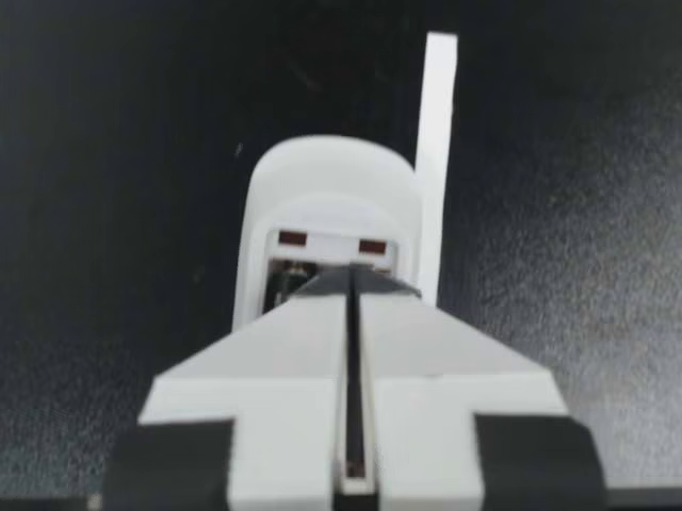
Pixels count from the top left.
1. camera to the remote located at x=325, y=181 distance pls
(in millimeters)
It's about 158 mm away.
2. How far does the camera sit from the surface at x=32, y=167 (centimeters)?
Around 18.9 cm.
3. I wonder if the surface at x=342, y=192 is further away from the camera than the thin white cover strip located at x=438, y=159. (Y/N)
N
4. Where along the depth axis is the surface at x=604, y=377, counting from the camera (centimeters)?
I'd estimate 18.9 cm.
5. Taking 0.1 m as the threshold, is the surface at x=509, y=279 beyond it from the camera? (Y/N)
Y
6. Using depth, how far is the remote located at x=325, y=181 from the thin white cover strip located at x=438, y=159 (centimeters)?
About 4.9 cm, straight-line.
